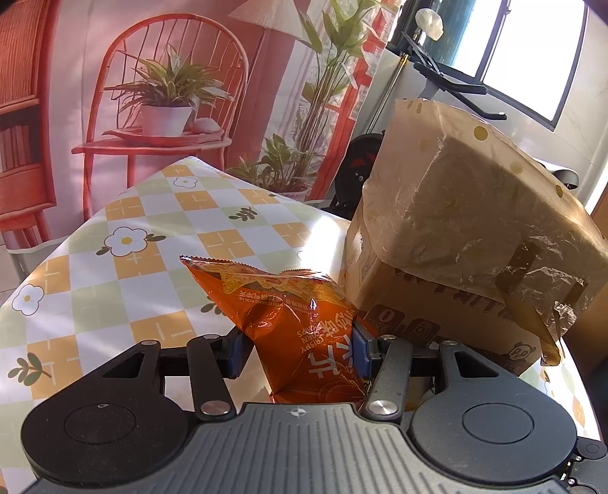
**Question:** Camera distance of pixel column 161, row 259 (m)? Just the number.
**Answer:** 0.284

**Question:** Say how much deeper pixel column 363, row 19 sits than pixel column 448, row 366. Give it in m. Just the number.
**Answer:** 0.590

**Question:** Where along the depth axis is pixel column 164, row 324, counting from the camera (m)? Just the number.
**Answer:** 0.228

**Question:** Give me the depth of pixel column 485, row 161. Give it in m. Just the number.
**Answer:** 0.160

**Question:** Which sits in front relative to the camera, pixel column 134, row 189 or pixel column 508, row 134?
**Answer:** pixel column 134, row 189

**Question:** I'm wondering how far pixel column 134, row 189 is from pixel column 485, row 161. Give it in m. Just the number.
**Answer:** 0.435

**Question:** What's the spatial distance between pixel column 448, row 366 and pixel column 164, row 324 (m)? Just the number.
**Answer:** 0.226

